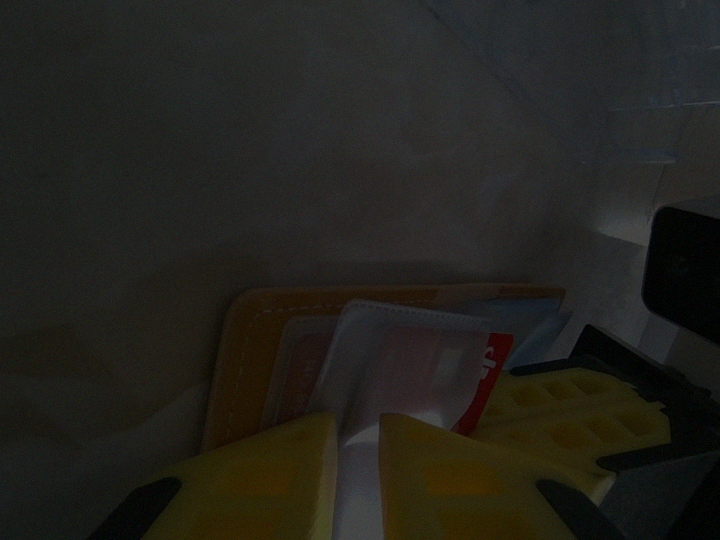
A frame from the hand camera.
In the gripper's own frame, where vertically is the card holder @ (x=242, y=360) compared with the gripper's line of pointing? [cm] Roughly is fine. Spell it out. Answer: Up three centimetres.
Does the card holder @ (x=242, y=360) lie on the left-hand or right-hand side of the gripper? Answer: Left.
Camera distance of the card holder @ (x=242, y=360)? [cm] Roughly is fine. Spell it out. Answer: Seven centimetres.
